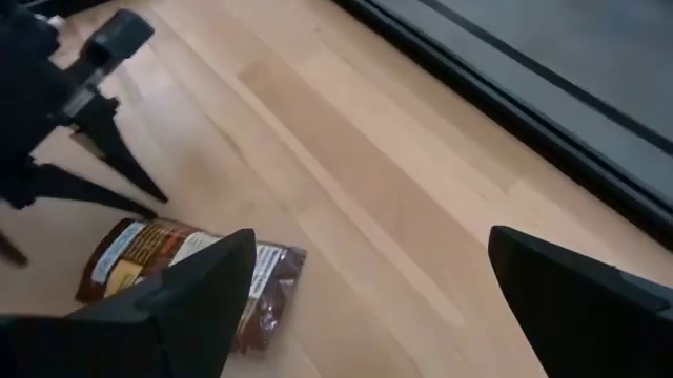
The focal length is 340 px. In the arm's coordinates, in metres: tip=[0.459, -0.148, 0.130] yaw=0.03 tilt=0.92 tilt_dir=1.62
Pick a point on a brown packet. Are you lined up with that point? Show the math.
Brown packet: pixel (143, 246)
Where the gripper would land, going straight down: (354, 325)
Offset right in the image: about -0.133 m
Offset up in the image: about 0.040 m
Image right, in the arm's axes = (cos(yaw), sin(yaw)) = (cos(0.03), sin(0.03)) = (1.000, 0.030)
Image up, in the arm's axes = (-sin(yaw), cos(yaw)) = (-0.030, 1.000)
Move = offset right * image right + offset up * image up = -0.133 * (1.000, 0.030) + 0.040 * (-0.030, 1.000) = (-0.134, 0.036) m
Goal = tip + move = (0.459, -0.148) + (-0.134, 0.036) = (0.325, -0.112) m
Length of the move = sqrt((-0.134)^2 + 0.036^2) = 0.139 m
Lined up (within 0.02 m)? 0.139 >= 0.02, so no
